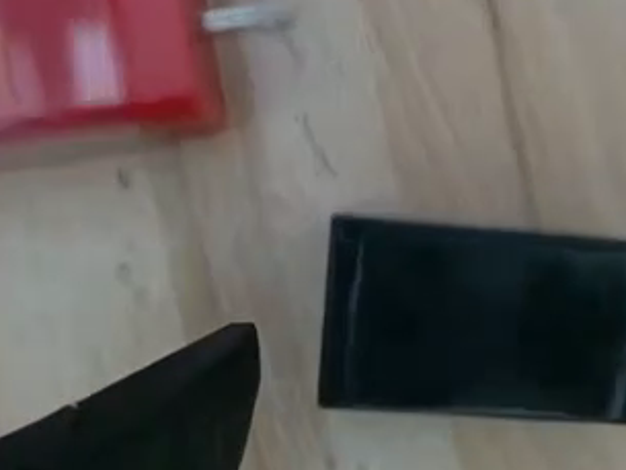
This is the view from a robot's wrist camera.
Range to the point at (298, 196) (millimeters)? It's 141 mm away.
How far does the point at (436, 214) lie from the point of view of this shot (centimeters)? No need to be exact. The depth is 14 cm.
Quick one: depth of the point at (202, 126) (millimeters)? About 127 mm.
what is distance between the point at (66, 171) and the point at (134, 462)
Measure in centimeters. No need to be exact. They're about 8 cm apart.
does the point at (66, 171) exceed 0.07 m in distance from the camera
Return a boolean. true
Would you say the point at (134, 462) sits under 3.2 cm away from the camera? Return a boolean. false
